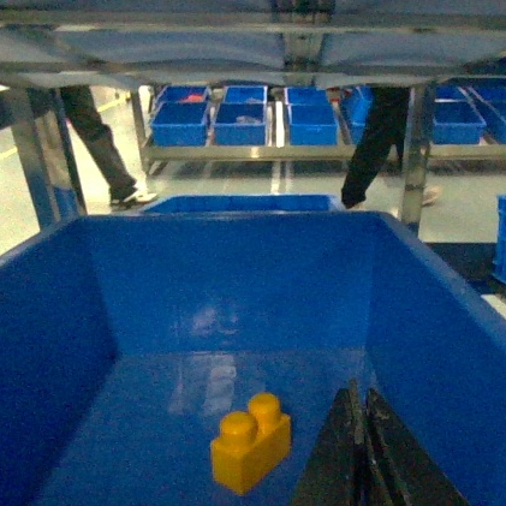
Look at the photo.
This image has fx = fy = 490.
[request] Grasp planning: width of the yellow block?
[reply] 74 millimeters.
